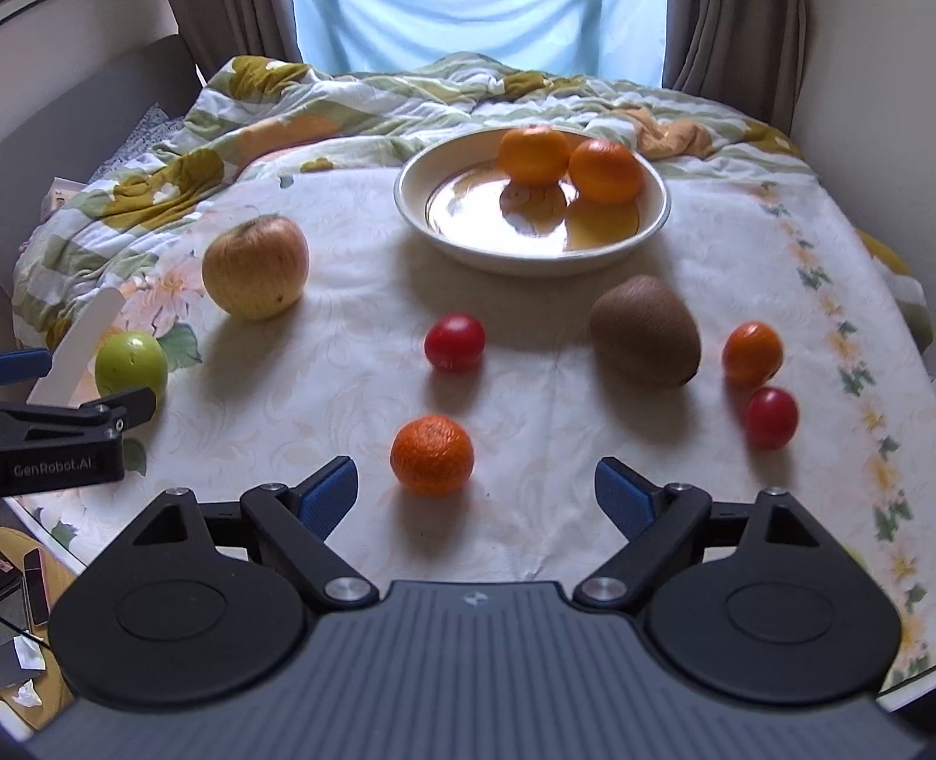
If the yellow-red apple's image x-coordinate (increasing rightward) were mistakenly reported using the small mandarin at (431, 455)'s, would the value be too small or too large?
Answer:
Too large
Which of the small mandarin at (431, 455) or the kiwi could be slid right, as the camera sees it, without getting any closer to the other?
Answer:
The kiwi
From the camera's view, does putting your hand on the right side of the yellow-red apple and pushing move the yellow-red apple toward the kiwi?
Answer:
No
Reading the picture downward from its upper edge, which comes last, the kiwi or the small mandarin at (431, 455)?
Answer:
The small mandarin
